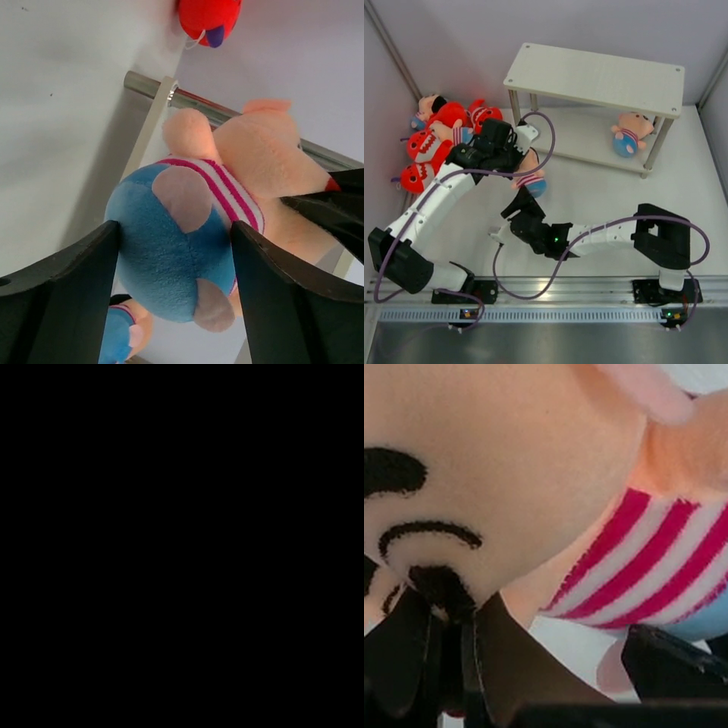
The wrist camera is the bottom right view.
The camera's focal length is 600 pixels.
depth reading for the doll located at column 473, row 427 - 9.1 centimetres
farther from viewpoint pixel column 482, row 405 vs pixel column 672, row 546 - pixel column 672, row 546
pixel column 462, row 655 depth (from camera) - 9.0 centimetres
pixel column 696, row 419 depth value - 12.8 centimetres
